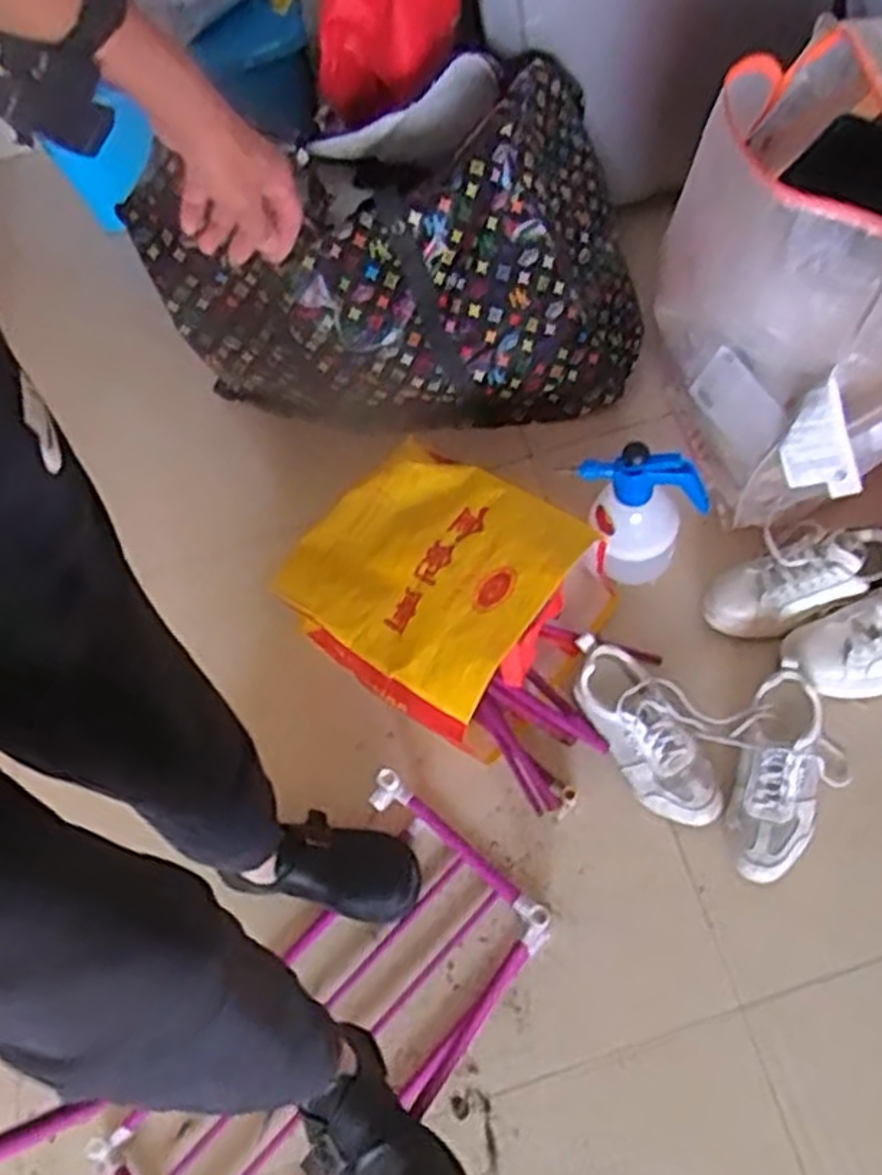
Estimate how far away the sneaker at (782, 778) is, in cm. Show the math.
Opposite edges: (794, 671), (762, 886)
True size across the line of sight ~ 26.1 cm
Size in the image = sqrt((794 - 762)**2 + (886 - 671)**2) = 217 px
Focal length ~ 920 px
Depth = focal length * true size / size in the image = 920 * 26.1 / 217 = 110.7 cm
